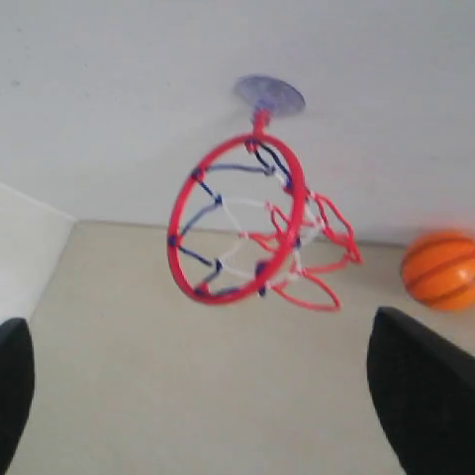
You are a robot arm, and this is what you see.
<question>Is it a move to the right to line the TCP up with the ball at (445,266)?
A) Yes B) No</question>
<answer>A) Yes</answer>
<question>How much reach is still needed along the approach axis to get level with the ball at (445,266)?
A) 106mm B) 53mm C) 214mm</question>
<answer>C) 214mm</answer>
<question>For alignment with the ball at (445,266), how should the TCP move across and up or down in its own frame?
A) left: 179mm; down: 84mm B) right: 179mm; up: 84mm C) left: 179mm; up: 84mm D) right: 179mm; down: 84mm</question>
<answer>D) right: 179mm; down: 84mm</answer>
